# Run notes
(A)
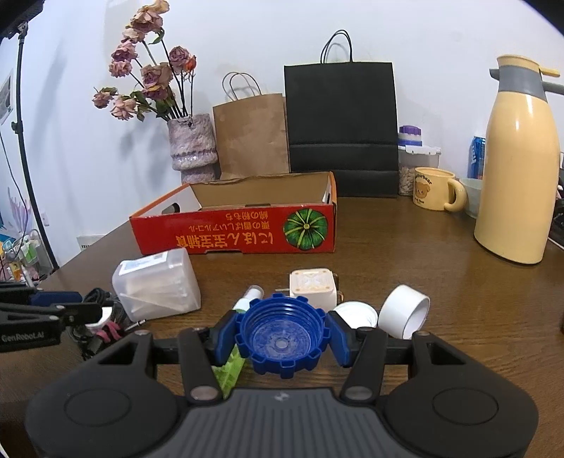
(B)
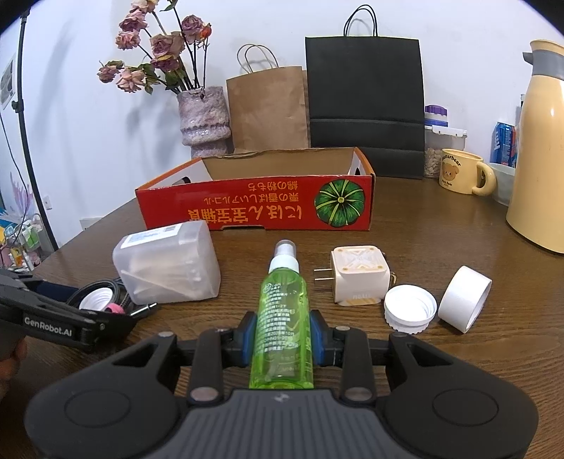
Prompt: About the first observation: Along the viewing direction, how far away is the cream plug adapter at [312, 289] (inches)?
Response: 9.3

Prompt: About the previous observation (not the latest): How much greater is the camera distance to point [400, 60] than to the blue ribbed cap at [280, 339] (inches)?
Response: 14.4

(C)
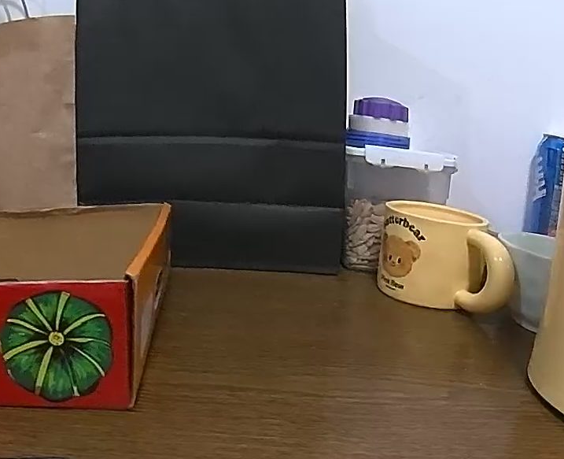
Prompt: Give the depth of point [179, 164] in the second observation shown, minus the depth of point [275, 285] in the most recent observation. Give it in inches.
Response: 10.3

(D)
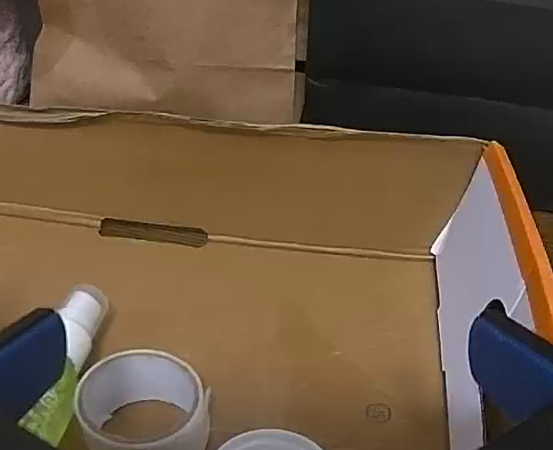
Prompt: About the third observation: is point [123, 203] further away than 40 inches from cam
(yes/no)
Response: No

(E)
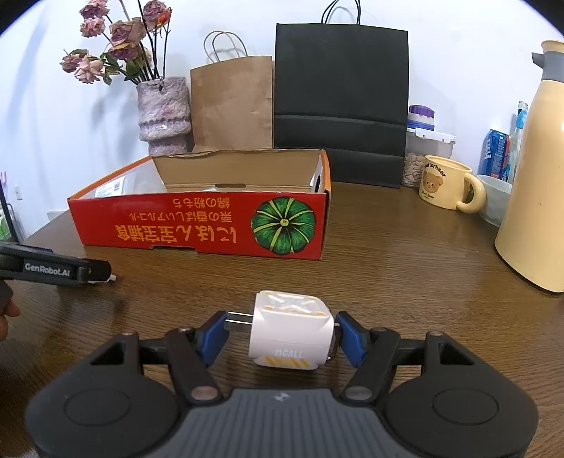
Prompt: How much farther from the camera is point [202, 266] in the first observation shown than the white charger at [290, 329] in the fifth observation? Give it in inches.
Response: 9.5

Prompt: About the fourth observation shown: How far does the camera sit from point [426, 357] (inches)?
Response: 10.1

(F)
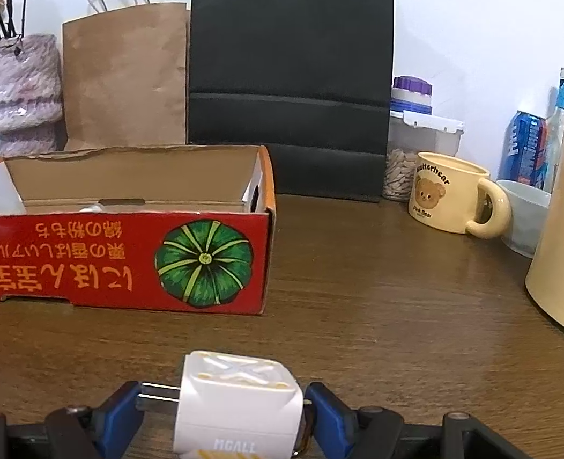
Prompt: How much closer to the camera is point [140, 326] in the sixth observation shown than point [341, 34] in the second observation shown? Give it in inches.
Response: 9.4

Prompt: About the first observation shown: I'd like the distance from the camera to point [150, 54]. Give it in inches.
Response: 22.5

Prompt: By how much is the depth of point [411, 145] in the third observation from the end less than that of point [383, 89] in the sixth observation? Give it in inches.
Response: 7.8

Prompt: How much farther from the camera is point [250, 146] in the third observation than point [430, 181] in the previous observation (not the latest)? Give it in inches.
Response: 5.9

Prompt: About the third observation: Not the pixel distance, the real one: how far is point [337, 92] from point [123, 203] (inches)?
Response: 9.0

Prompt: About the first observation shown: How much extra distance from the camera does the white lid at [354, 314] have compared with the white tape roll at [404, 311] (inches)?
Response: 1.4

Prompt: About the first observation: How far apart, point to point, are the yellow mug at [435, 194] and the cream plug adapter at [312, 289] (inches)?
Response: 15.8

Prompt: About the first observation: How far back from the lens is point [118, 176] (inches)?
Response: 33.7

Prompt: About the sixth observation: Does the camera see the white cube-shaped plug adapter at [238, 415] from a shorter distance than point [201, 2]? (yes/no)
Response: Yes

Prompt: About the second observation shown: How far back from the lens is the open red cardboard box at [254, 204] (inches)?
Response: 12.5

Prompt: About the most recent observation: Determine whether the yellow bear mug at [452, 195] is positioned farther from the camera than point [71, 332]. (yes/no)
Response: Yes

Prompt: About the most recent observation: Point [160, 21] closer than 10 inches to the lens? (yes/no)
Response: No

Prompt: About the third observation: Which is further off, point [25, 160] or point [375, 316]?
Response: point [25, 160]

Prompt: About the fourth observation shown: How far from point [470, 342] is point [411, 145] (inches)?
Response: 6.0

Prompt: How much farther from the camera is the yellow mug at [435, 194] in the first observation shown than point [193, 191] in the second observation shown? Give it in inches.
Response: 5.9

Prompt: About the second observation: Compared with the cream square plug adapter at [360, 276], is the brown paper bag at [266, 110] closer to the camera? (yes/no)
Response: No

